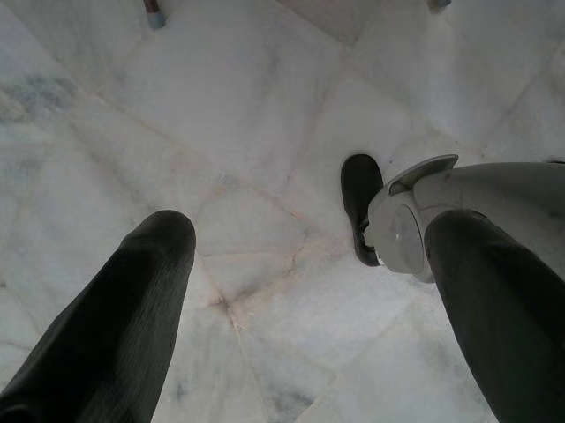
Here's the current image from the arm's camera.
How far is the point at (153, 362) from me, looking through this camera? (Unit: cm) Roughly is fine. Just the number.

7

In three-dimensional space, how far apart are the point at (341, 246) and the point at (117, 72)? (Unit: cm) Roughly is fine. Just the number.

47

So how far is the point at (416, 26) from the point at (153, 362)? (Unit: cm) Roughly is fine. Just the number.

63

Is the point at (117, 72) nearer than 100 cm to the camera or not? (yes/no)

yes

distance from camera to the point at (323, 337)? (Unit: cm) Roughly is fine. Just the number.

64

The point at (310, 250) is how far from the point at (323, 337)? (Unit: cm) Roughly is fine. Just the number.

16

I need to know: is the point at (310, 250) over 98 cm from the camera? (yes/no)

no

